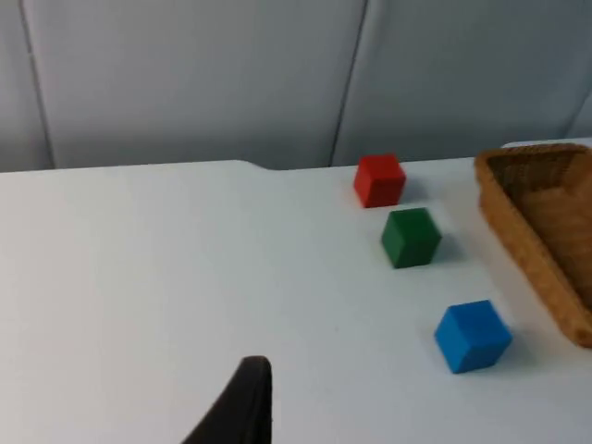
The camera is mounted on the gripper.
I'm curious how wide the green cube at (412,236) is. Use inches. 3 inches.
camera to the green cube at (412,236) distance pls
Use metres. 0.66 metres.
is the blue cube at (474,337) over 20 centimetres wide Nope.
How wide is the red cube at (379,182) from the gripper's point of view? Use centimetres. 7 centimetres.
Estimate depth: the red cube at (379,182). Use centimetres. 73 centimetres.
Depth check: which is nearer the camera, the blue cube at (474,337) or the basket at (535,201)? The blue cube.
